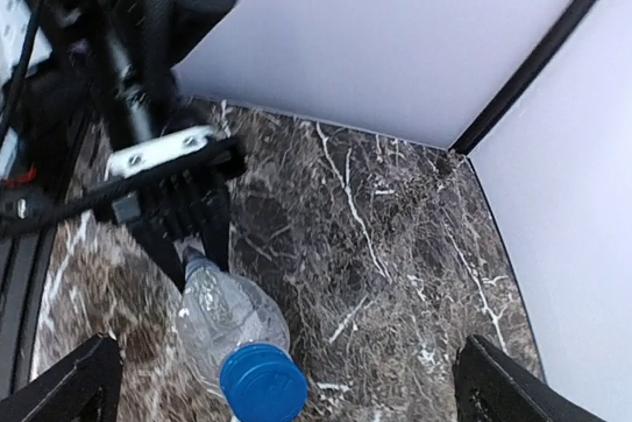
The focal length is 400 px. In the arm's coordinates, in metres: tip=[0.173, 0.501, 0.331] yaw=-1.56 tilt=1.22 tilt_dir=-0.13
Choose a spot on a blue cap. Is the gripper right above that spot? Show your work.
Blue cap: at (264, 386)
Going straight down, the gripper lands at: (243, 390)
Error right in the image ≈ 0.007 m
Error up in the image ≈ 0.002 m
Image right, in the arm's axes = (cos(yaw), sin(yaw)) = (cos(-1.56), sin(-1.56)) = (0.011, -1.000)
Image up, in the arm's axes = (-sin(yaw), cos(yaw)) = (1.000, 0.011)
Move = error right × image right + error up × image up = 0.007 × (0.011, -1.000) + 0.002 × (1.000, 0.011) = (0.002, -0.007) m
Goal = tip + move = (0.173, 0.501) + (0.002, -0.007) = (0.175, 0.494) m
Length of the move = √(0.002² + (-0.007)²) = 0.007 m
Lined up (within 0.02 m)? 0.007 < 0.02, so yes
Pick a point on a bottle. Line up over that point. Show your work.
Bottle: at (233, 331)
Going straight down, the gripper lands at: (243, 390)
Error right in the image ≈ 0.002 m
Error up in the image ≈ 0.035 m
Image right, in the arm's axes = (cos(yaw), sin(yaw)) = (cos(-1.56), sin(-1.56)) = (0.011, -1.000)
Image up, in the arm's axes = (-sin(yaw), cos(yaw)) = (1.000, 0.011)
Move = error right × image right + error up × image up = 0.002 × (0.011, -1.000) + 0.035 × (1.000, 0.011) = (0.035, -0.002) m
Goal = tip + move = (0.173, 0.501) + (0.035, -0.002) = (0.208, 0.499) m
Length of the move = √(0.035² + (-0.002)²) = 0.035 m
Already lined up (within 0.02 m)? 0.035 ≥ 0.02, so no
